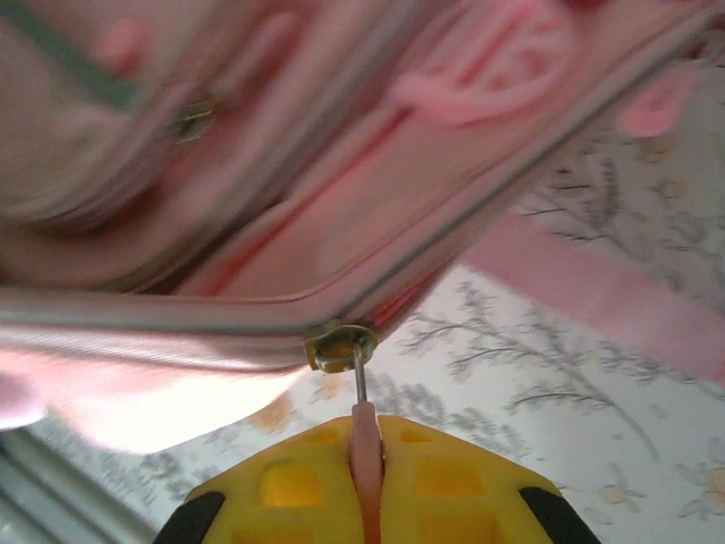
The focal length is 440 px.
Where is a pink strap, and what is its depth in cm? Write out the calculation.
Location: (607, 297)
Edges: (592, 326), (621, 268)
Span in pixels = sqrt((621 - 592)**2 + (326 - 268)**2) = 65 px
Real span ~ 2.8 cm
Depth = focal length * real span / span in pixels = 440 * 2.8 / 65 = 19.0 cm
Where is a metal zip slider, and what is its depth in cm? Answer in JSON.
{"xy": [333, 350], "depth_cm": 8.2}
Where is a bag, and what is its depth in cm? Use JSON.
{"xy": [242, 184], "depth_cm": 10.7}
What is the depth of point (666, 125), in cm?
18.1
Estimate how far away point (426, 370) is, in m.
0.217
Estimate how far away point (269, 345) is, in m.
0.082
